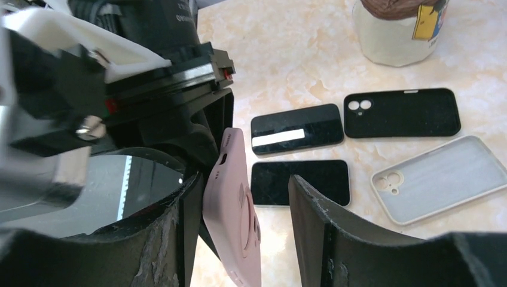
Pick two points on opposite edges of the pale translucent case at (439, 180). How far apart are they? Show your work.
Physical size ≈ 7.7 cm
Edge pixels: (429, 151), (450, 207)
Size in pixels = √((450 − 429)² + (207 − 151)²) = 60 px
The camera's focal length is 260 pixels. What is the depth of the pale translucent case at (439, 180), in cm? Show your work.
Distance = focal length × physical size / size in pixels = 260 × 7.7 / 60 = 33.4 cm
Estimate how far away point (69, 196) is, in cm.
6.4
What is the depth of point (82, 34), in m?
0.071
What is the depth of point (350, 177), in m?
0.375
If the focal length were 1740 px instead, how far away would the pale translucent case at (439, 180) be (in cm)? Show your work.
Distance = focal length × physical size / size in pixels = 1740 × 7.7 / 60 = 223.3 cm
